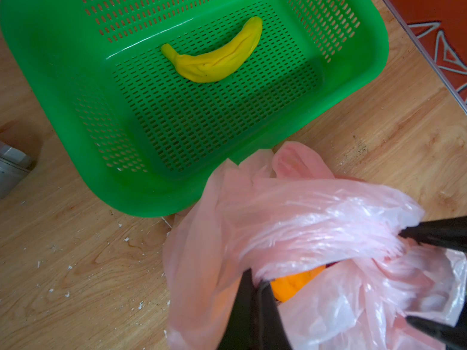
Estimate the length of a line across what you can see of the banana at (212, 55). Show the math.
Real span ≈ 13.0 cm
Endpoints: (175, 67), (258, 42)
Apparent span = √((258 − 175)² + (67 − 42)²) = 87 px
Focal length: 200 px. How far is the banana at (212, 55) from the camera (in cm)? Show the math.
Depth = focal length × real span ÷ apparent span = 200 × 13.0 ÷ 87 = 29.9 cm
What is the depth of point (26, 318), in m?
0.221
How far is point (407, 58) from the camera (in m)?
0.394
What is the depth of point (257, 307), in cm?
7.0
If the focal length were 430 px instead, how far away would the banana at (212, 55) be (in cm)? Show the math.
Depth = focal length × real span ÷ apparent span = 430 × 13.0 ÷ 87 = 64.3 cm
